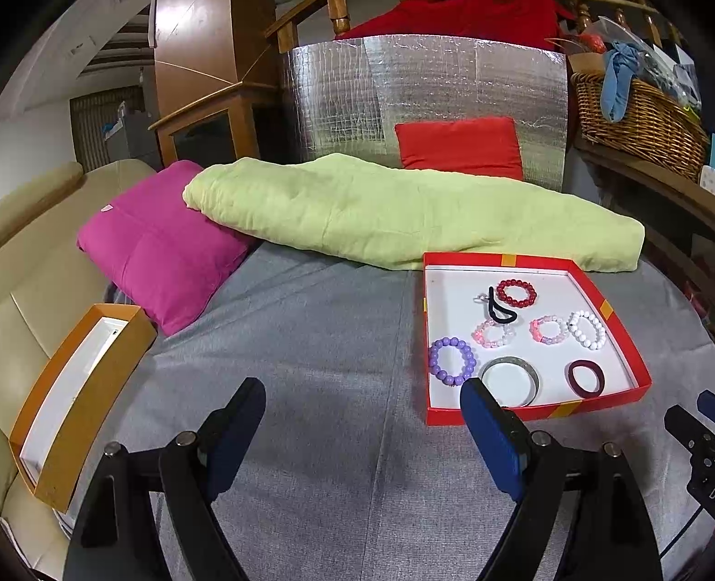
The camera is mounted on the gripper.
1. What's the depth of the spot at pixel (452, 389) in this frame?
252 mm.
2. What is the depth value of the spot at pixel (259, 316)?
I'd estimate 377 mm.
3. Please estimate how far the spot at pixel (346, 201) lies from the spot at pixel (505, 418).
About 425 mm.
